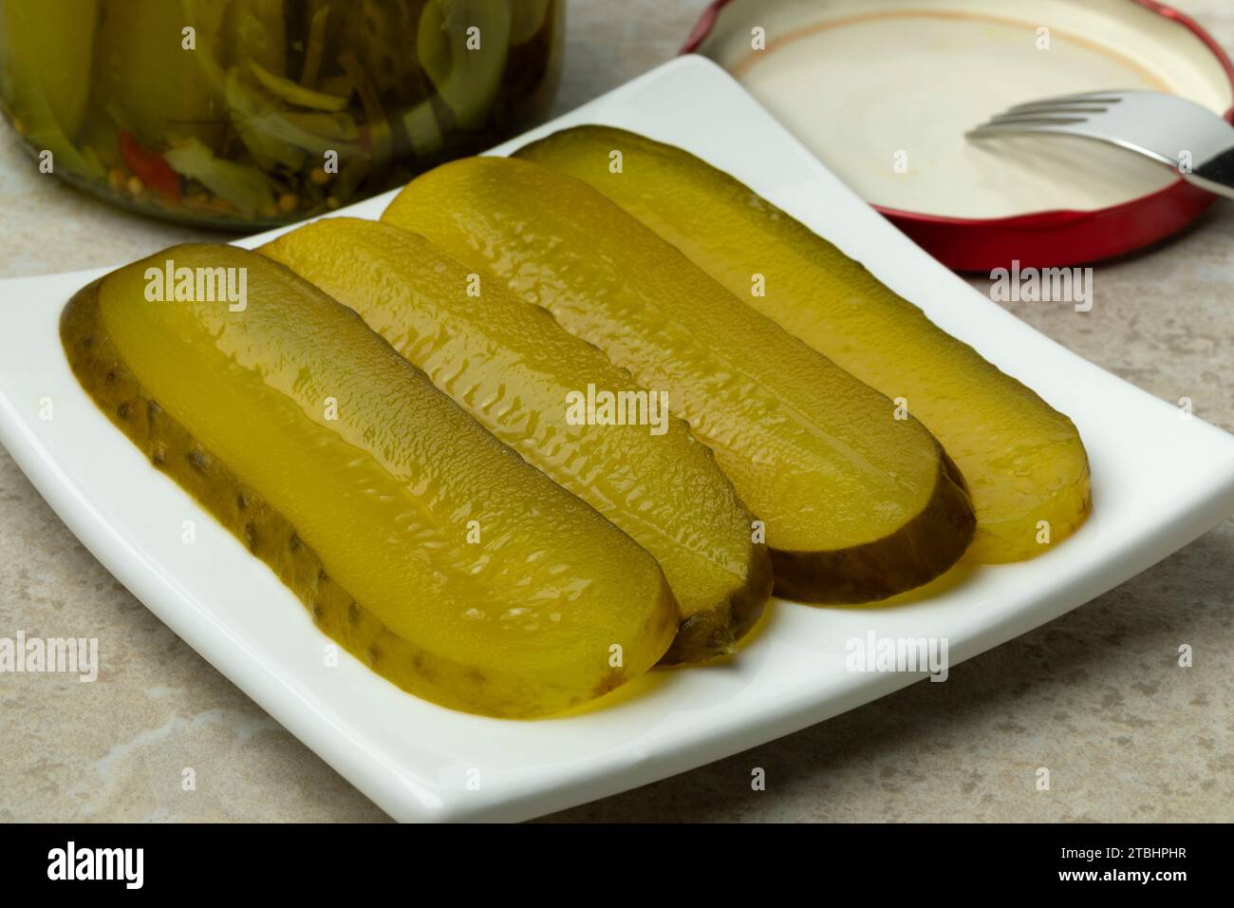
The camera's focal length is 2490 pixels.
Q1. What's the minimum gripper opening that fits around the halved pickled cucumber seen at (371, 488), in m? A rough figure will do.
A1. 0.03 m

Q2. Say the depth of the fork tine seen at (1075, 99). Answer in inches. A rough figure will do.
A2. 18 in

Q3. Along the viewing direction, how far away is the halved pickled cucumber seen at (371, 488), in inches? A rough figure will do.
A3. 13 in

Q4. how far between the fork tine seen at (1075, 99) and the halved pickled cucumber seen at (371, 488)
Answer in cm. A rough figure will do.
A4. 18 cm

